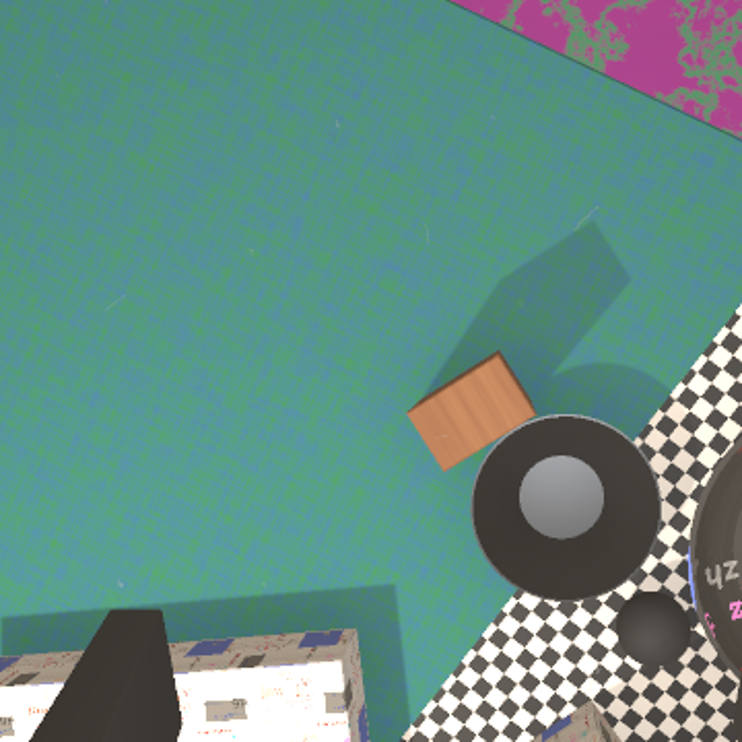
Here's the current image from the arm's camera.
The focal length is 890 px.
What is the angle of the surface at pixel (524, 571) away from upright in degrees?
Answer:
39 deg
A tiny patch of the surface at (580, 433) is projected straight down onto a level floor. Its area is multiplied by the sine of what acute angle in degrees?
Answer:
40 deg
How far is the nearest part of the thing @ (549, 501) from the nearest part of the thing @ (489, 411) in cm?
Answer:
0.5 cm
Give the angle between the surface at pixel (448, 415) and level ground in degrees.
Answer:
0 deg
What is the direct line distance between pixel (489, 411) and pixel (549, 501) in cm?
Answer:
10.3 cm
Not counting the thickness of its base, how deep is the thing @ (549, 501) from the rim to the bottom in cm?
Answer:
3.1 cm
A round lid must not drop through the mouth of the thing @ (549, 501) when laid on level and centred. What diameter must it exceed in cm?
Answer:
9.8 cm
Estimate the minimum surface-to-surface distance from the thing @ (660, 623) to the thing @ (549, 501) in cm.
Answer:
1.6 cm
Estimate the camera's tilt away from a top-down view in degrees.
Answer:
9 deg
